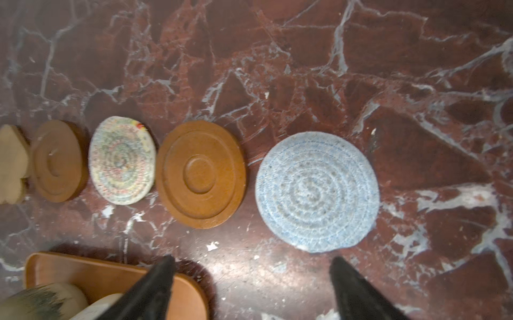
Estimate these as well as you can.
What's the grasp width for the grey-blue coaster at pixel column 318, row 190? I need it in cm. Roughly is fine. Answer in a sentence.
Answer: The grey-blue coaster at pixel column 318, row 190 is roughly 11 centimeters across.
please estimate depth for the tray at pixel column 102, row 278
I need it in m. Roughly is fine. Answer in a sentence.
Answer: The estimated depth of the tray at pixel column 102, row 278 from the camera is 0.25 meters.
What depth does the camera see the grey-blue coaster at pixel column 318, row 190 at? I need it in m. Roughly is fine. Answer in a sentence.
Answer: The grey-blue coaster at pixel column 318, row 190 sits 0.17 meters from the camera.
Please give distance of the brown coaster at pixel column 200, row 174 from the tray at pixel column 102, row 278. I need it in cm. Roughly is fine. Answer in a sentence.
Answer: A straight line from the brown coaster at pixel column 200, row 174 to the tray at pixel column 102, row 278 would be 21 centimeters long.
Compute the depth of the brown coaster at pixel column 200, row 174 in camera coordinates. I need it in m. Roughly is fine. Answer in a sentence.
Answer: The depth of the brown coaster at pixel column 200, row 174 is 0.20 meters.
